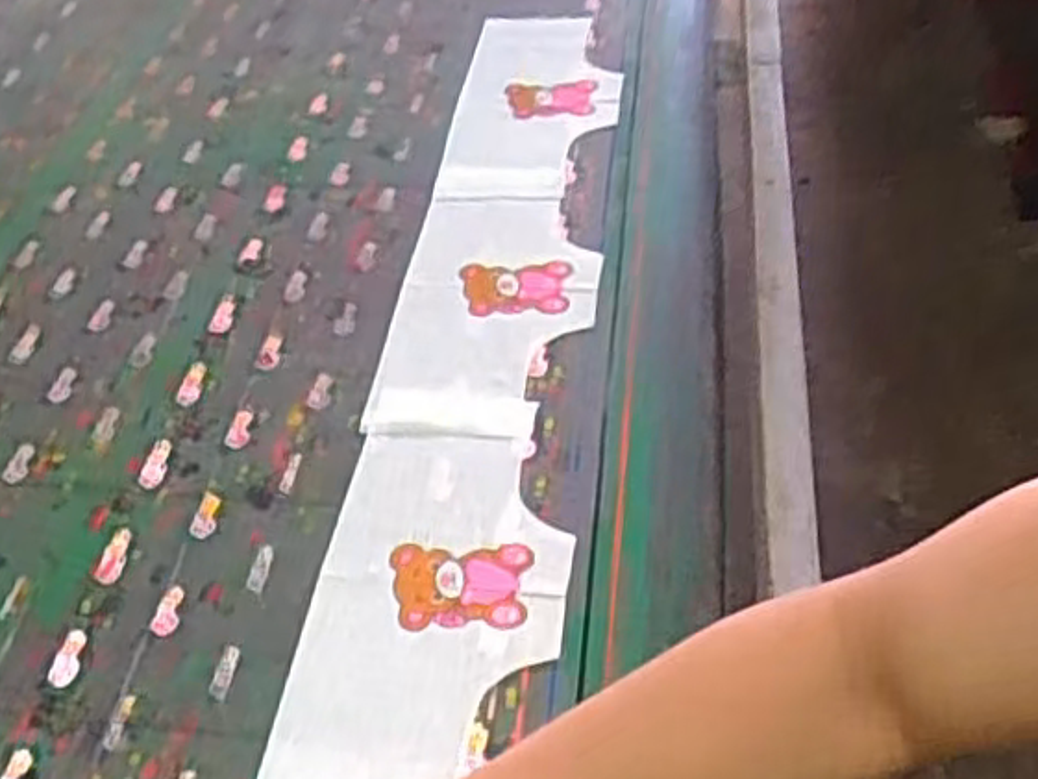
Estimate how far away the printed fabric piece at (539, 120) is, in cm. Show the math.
Opposite edges: (453, 112), (618, 112)
Physical size ≈ 15.5 cm
Size in pixels = 618 - 453 = 165 px
Focal length ≈ 1140 px
Depth = focal length * physical size / size in pixels = 1140 * 15.5 / 165 = 107.1 cm
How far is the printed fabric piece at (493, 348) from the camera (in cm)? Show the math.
Opposite edges: (555, 203), (363, 430)
Physical size ≈ 22.7 cm
Size in pixels = sqrt((555 - 363)^2 + (430 - 203)^2) = 297 px
Depth = focal length * physical size / size in pixels = 1140 * 22.7 / 297 = 87.1 cm
